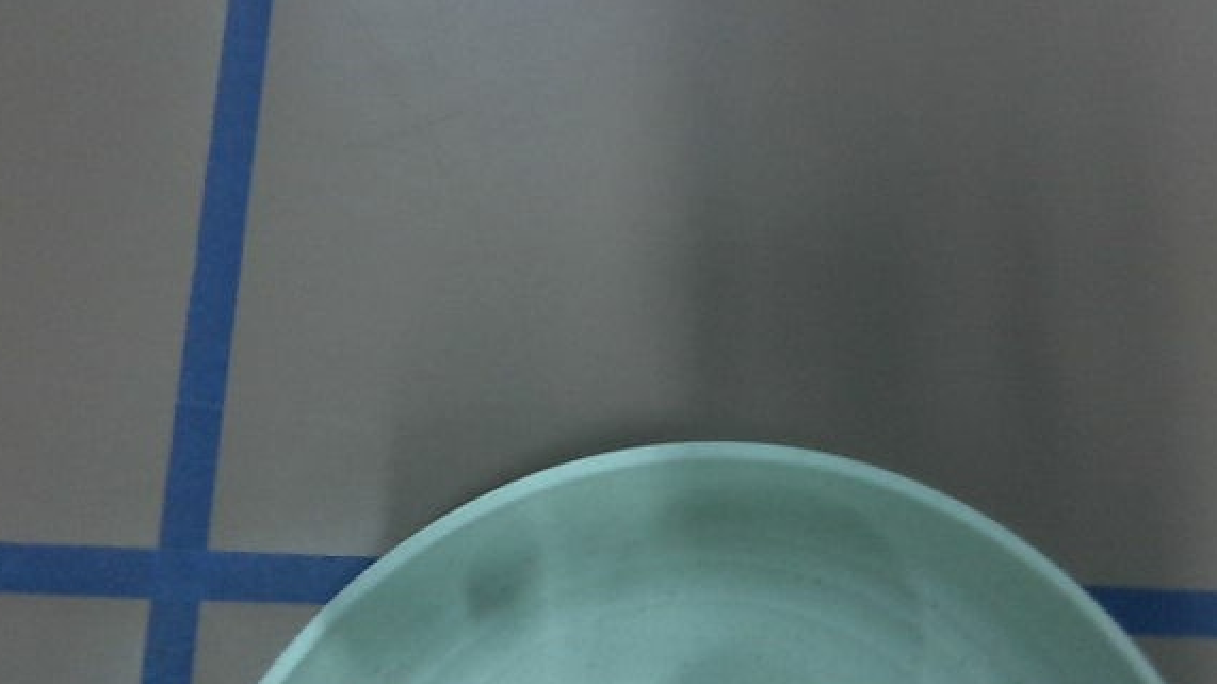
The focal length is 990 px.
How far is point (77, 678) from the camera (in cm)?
18.7
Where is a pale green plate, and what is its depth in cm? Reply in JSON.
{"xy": [623, 601], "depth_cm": 19.3}
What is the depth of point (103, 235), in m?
0.20
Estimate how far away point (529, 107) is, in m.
0.21
